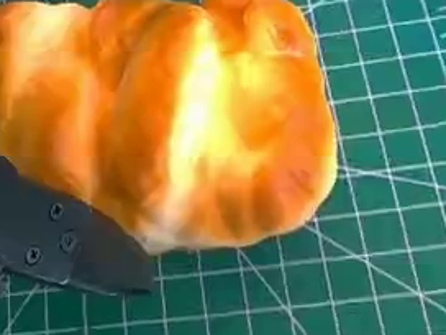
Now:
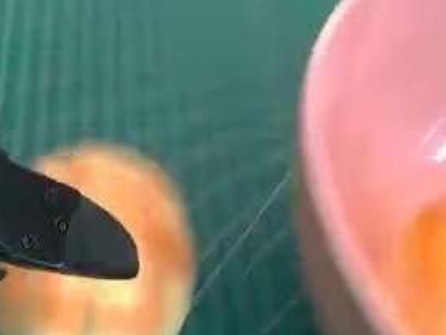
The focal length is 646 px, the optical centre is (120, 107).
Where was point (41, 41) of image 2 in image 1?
out of view
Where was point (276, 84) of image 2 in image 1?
out of view
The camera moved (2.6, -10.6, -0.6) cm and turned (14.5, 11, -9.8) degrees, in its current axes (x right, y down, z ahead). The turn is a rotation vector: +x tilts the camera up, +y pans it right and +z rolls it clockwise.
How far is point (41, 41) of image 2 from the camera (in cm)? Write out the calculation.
In image 1: out of view, so can't triangulate
Depth by eye ≈ 31.7 cm
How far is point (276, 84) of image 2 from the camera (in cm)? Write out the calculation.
In image 1: out of view, so can't triangulate
Depth by eye ≈ 31.1 cm
